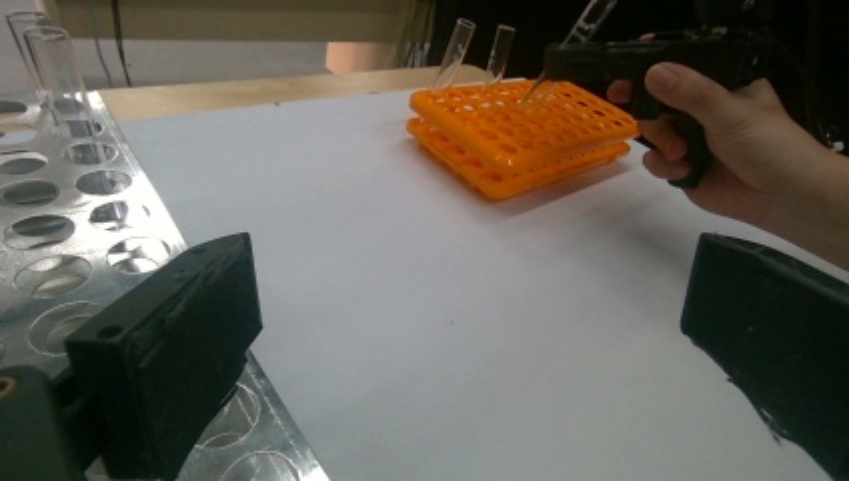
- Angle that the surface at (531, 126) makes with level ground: 1 degree
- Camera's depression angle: 39 degrees
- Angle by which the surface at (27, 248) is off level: 1 degree
